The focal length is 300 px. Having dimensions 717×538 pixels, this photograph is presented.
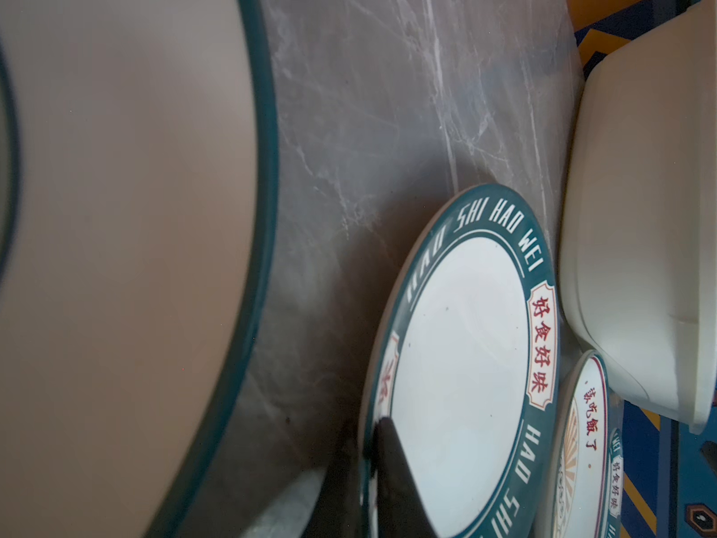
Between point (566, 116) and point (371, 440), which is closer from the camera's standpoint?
point (371, 440)

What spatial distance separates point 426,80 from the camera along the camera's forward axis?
12.8 cm

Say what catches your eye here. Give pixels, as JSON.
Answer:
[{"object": "thin-rimmed white plate", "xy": [135, 232]}]

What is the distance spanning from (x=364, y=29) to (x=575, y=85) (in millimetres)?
301

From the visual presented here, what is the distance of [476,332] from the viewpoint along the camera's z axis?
145mm

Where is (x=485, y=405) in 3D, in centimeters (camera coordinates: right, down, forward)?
(6.6, 6.6, 15.4)

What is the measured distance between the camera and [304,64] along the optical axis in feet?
0.29

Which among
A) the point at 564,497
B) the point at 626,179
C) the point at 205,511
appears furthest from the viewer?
the point at 564,497

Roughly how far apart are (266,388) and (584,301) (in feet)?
0.87

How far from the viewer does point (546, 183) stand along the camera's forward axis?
0.784 ft

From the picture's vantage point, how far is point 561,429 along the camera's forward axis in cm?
21.1

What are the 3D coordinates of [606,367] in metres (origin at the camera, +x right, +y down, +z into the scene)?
(0.240, 0.089, 0.284)

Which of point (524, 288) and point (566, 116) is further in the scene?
point (566, 116)

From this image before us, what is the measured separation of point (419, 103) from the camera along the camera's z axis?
12.5 cm

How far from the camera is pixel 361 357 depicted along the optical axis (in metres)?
0.11

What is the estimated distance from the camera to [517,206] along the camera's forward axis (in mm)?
142

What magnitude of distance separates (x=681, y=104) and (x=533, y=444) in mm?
243

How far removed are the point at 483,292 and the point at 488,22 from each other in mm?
142
